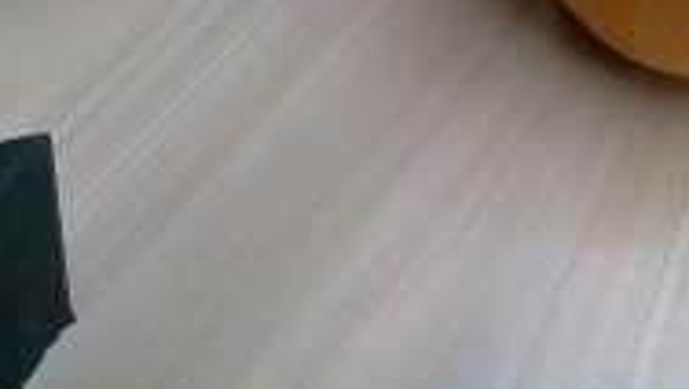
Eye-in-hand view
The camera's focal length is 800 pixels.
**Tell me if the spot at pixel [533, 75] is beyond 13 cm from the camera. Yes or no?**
yes

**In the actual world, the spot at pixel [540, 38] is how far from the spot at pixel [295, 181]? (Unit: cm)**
9.2

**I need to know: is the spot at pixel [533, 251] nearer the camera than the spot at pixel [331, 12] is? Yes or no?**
yes

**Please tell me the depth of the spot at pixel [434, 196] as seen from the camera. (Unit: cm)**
19.5

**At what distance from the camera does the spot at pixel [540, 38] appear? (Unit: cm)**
23.2

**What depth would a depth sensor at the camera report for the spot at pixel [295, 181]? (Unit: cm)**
19.1

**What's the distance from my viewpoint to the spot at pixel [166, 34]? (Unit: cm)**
20.7

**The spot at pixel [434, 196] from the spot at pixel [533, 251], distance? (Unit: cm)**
2.7

